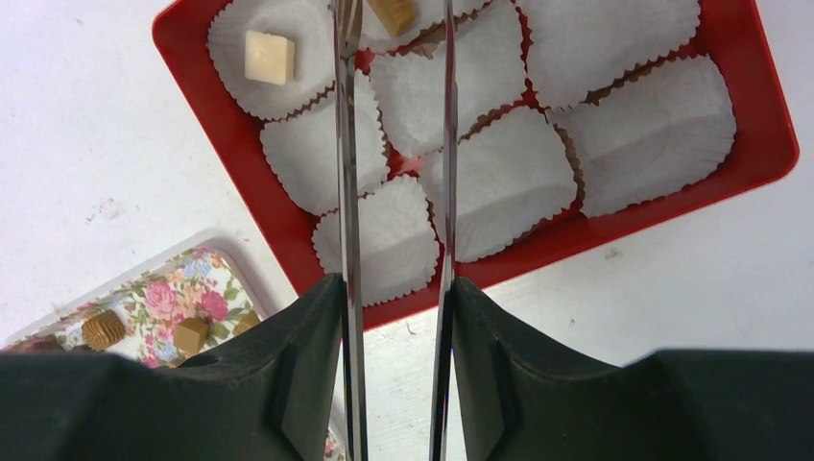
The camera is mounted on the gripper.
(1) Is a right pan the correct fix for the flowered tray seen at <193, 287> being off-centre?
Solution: no
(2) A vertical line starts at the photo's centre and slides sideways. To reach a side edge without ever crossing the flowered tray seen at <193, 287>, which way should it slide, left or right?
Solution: right
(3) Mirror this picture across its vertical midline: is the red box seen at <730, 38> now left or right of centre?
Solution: left
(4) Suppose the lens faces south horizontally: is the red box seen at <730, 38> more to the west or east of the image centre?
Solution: west
